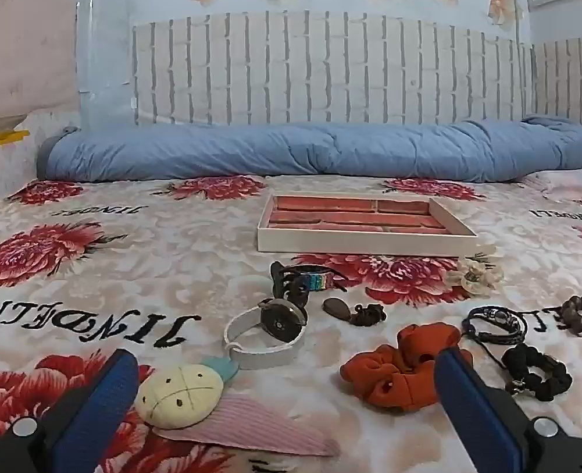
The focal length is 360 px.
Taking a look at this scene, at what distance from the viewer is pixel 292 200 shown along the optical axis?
0.72 m

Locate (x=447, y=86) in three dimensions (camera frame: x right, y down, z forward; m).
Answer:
(0.687, -0.659, 1.375)

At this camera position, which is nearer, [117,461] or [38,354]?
[117,461]

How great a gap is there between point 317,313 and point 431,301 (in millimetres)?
133

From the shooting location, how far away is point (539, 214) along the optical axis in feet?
2.38

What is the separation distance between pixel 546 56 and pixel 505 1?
0.33 m

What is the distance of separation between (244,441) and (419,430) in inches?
4.46

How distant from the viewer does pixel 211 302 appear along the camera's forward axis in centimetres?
37.2

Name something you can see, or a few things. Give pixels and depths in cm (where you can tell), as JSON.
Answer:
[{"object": "orange scrunchie", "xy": [400, 372]}, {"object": "pineapple hair clip", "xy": [196, 404], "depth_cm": 18.9}, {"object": "white jewelry tray", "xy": [366, 245], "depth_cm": 49.7}, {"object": "white-strap watch", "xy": [267, 337], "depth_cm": 32.2}]

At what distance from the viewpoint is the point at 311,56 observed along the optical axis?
4.393 feet

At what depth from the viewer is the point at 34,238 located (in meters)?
0.56

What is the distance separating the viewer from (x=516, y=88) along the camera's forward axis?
1360 mm

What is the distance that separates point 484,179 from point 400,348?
100.2 cm

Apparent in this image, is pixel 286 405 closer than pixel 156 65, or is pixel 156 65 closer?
pixel 286 405

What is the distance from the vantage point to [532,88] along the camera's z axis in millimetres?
1357

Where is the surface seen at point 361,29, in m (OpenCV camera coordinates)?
(0.296, -0.860, 1.297)

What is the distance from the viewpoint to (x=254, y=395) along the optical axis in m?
0.24

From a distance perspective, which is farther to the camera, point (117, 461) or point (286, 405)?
point (286, 405)
